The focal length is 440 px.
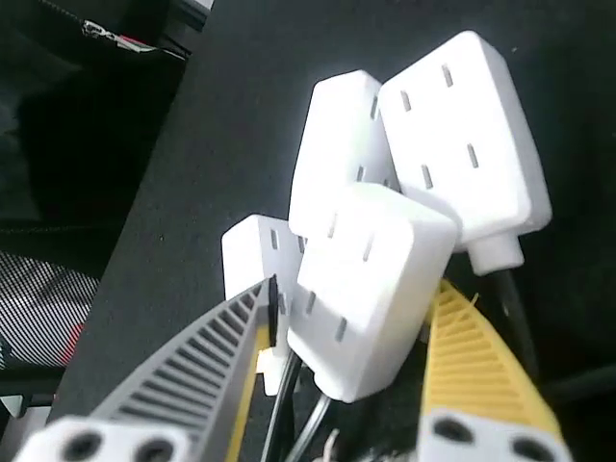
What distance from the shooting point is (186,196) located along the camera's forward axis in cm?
27.1

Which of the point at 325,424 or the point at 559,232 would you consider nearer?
the point at 559,232

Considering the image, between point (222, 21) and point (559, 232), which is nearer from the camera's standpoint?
point (559, 232)

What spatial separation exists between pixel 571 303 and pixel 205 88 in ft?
0.801

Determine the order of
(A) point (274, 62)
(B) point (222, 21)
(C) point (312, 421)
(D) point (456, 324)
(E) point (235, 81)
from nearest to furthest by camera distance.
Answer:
(D) point (456, 324) < (C) point (312, 421) < (A) point (274, 62) < (E) point (235, 81) < (B) point (222, 21)

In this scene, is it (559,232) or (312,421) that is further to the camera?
(312,421)

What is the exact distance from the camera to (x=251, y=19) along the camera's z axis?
0.261 metres

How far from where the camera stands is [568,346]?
106 millimetres

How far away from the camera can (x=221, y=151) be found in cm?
25.2

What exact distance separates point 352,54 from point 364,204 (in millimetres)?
104

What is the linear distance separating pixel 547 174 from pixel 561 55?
0.035 m

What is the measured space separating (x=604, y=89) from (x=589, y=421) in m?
0.081

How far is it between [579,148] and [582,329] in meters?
0.046

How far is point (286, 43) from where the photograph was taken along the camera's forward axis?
0.744ft

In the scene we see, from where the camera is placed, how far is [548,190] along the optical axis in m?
0.117

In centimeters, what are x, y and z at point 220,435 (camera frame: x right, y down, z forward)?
(-1.4, 4.0, 8.3)

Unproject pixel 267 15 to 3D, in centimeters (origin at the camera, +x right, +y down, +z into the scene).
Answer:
(-1.7, -11.8, 24.8)

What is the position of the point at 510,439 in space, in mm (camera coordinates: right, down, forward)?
(36, 36, 74)

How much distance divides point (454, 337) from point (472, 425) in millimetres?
27

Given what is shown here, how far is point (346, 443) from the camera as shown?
0.144 m

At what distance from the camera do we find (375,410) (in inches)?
5.49

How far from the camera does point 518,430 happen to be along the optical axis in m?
0.076

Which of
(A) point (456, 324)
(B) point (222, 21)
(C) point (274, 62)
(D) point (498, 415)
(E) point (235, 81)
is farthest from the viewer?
(B) point (222, 21)
